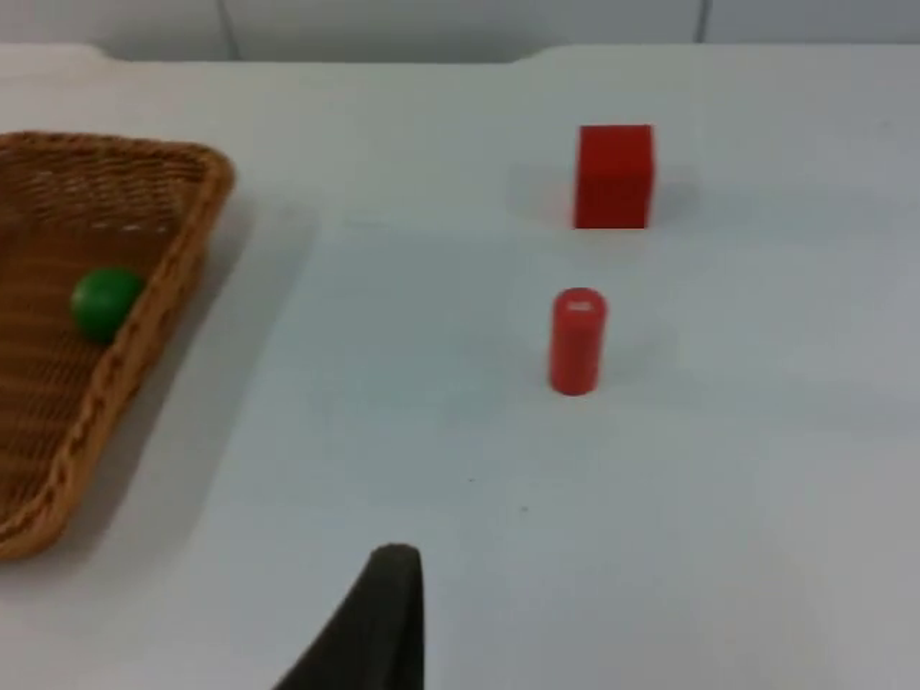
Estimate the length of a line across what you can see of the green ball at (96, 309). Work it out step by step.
True span ≈ 4.2 cm
Edges: (83, 333), (119, 269)
Span in the image = √((119 - 83)² + (333 - 269)²) = 73 px
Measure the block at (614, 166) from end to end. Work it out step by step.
True span ≈ 6.5 cm
Edges: (614, 125), (614, 227)
Span in the image = 227 - 125 = 102 px
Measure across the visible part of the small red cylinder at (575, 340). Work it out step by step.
True span ≈ 2.5 cm
Edges: (552, 339), (600, 343)
Span in the image = √((600 - 552)² + (343 - 339)²) = 48 px
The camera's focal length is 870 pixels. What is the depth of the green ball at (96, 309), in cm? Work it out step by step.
Depth = focal length · true span / span in the image = 870 · 4.2 / 73 = 50.1 cm
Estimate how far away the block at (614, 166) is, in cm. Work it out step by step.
Depth = focal length · true span / span in the image = 870 · 6.5 / 102 = 55.4 cm
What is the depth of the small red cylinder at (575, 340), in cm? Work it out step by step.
Depth = focal length · true span / span in the image = 870 · 2.5 / 48 = 45.3 cm
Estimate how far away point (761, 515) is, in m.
0.43
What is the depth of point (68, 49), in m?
0.79
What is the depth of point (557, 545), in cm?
43.1
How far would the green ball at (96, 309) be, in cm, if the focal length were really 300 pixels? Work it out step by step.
Depth = focal length · true span / span in the image = 300 · 4.2 / 73 = 17.3 cm
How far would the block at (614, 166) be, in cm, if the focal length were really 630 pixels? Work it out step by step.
Depth = focal length · true span / span in the image = 630 · 6.5 / 102 = 40.1 cm
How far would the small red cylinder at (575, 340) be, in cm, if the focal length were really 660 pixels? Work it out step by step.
Depth = focal length · true span / span in the image = 660 · 2.5 / 48 = 34.4 cm
